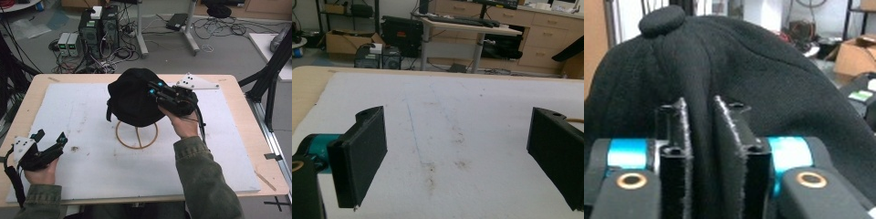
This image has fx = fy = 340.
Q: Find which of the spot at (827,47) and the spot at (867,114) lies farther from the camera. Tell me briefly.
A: The spot at (827,47) is deeper.
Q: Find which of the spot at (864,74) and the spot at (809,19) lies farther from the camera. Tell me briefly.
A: The spot at (809,19) is deeper.
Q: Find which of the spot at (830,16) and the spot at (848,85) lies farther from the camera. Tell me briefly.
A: The spot at (830,16) is deeper.
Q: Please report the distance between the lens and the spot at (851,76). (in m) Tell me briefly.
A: It's roughly 2.76 metres from the lens.
